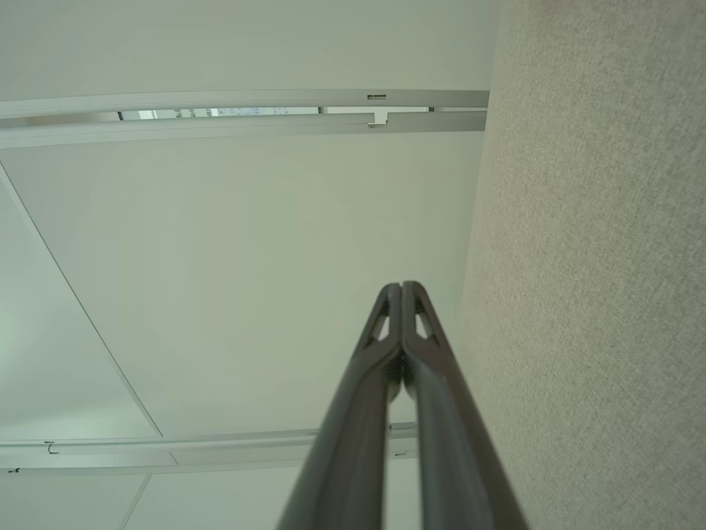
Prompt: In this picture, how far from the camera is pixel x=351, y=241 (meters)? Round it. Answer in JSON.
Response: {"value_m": 0.85}

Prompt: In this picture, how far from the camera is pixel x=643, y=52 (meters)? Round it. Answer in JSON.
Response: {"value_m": 0.15}

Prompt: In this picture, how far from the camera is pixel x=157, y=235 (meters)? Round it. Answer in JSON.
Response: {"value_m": 0.86}

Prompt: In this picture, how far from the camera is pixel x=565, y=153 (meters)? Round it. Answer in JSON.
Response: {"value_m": 0.22}

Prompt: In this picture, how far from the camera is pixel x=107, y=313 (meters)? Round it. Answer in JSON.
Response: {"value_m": 0.99}

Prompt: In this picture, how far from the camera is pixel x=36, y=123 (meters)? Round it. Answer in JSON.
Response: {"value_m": 0.74}

